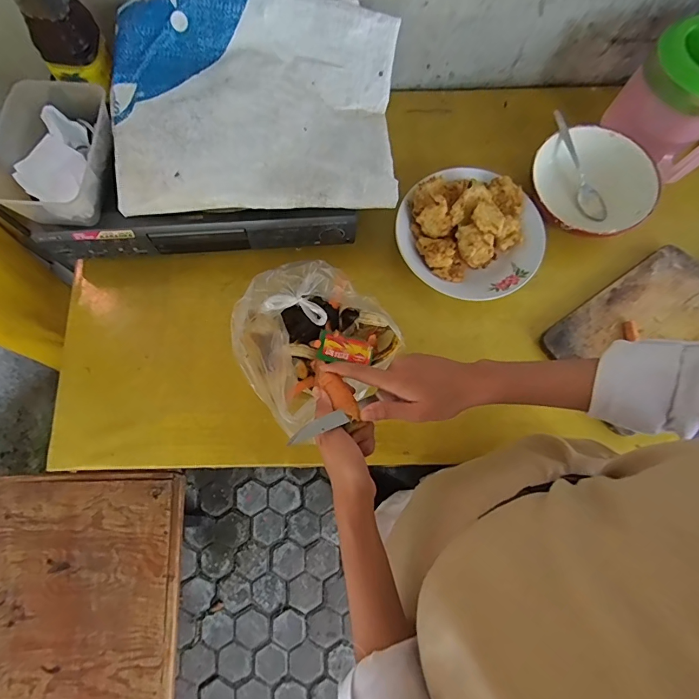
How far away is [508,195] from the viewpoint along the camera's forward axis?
0.638 m

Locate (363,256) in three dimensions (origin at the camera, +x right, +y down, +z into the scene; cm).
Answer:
(1.8, -13.6, 63.4)

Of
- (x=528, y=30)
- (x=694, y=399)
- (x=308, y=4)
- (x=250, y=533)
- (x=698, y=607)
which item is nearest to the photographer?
(x=698, y=607)

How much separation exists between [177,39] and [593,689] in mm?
689

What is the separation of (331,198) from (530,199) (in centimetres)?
30.0

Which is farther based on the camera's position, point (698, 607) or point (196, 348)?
point (196, 348)

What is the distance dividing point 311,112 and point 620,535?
54.3cm

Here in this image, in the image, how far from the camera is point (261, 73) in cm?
53.4

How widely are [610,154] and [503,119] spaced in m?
0.171

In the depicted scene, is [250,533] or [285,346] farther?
[250,533]

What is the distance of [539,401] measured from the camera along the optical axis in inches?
16.15

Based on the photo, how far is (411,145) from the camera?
0.717 metres

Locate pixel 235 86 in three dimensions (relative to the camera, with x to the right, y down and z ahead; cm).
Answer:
(-14.3, -32.5, 51.9)

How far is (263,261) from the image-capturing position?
0.617m

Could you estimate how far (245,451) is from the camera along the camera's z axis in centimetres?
56.3

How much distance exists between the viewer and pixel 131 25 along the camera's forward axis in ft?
1.635

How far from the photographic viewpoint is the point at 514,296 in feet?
2.084

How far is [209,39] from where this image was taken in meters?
0.518

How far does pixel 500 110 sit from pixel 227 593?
132.5 cm

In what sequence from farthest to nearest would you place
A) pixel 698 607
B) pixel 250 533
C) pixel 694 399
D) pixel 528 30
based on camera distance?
pixel 250 533
pixel 528 30
pixel 694 399
pixel 698 607

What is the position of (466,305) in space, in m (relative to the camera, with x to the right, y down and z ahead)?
(0.162, -0.062, 0.623)

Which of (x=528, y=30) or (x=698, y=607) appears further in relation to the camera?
(x=528, y=30)

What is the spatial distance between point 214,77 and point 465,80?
16.72 inches
